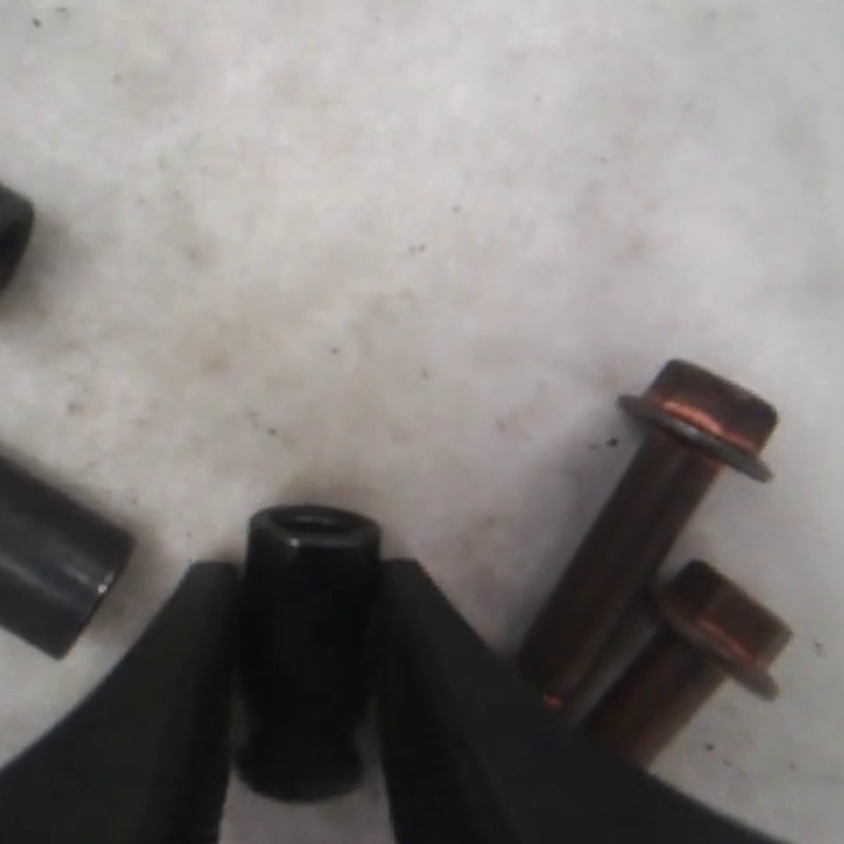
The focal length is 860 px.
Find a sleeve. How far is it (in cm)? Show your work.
Location: (305, 677)
Edges: (289, 801), (319, 507)
Span in the image = √((319 - 289)² + (801 - 507)²) = 296 px
Physical span ≈ 3.6 cm
Depth = focal length · physical span / span in the image = 860 · 3.6 / 296 = 10.5 cm
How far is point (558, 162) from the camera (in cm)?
11.8
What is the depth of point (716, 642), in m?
0.11
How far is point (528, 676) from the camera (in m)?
0.12
